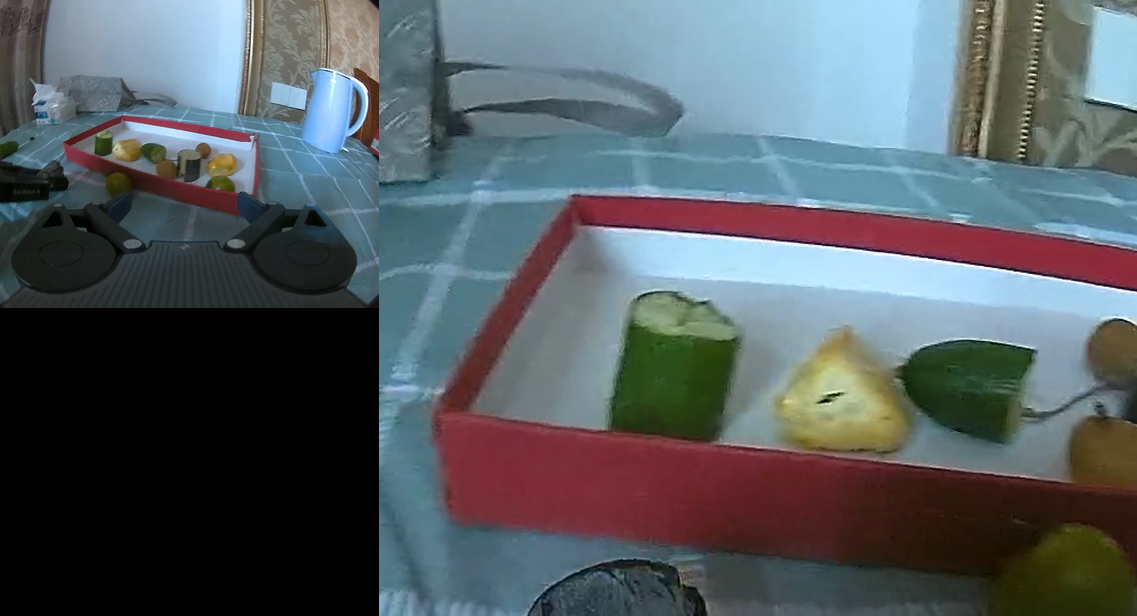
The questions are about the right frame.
Is the surface at (1025, 43) farther from the camera than the surface at (483, 162), or is it the other way around?
The surface at (1025, 43), it's more distant.
Which one is farther, camera-wise: the surface at (1063, 204) or the surface at (722, 412)?
Looks like the surface at (1063, 204).
How far into the scene is the surface at (834, 69), counting from the camera?
I'd say 80.7 cm.
quick q: the surface at (529, 197) farther from cam than the surface at (655, 244)?
Yes.
Taking depth into account, what's the distance between the surface at (1063, 204) and the surface at (655, 244)?
I'd say 34.2 cm.
